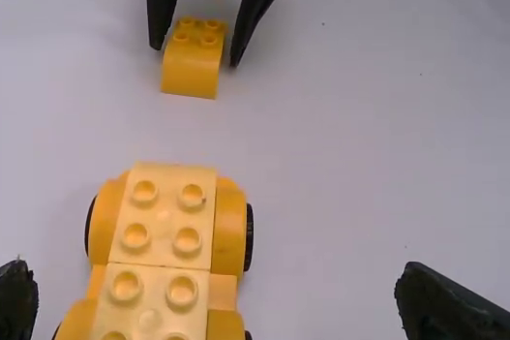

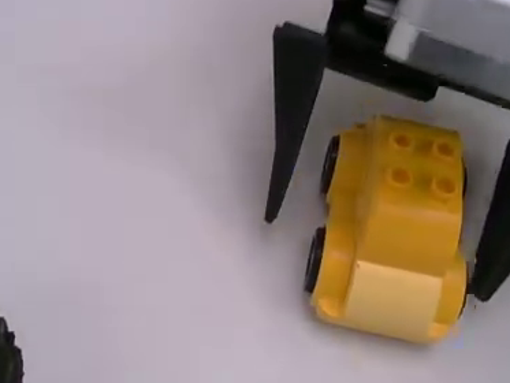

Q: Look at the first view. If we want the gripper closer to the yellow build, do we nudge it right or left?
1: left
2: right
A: 1: left
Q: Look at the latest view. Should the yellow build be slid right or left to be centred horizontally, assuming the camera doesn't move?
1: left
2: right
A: 1: left
